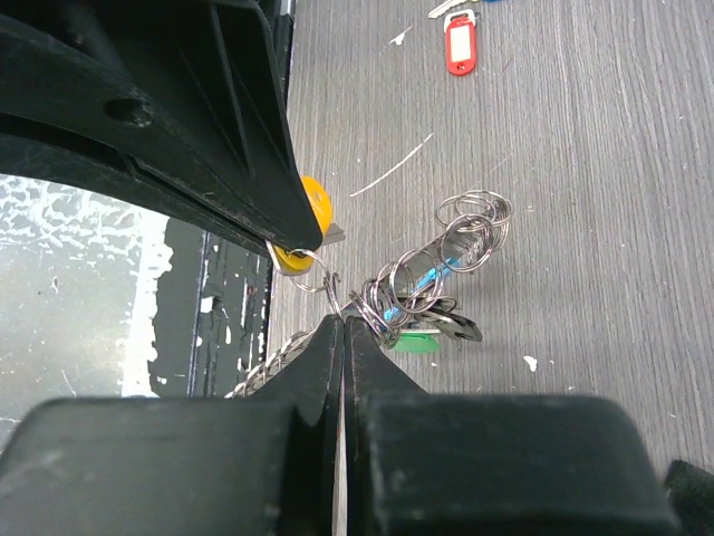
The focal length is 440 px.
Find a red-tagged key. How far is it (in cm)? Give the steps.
Pixel: (460, 25)
Endpoints: (445, 41), (476, 43)
Size in the image = √((476 - 445)² + (43 - 41)²) = 31 px
Real size ≈ 2.4 cm
Depth = focal length × real size / size in the image = 440 × 2.4 / 31 = 34.1 cm
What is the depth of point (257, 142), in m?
0.141
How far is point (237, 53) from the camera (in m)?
0.137
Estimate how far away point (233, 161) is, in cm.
12.8
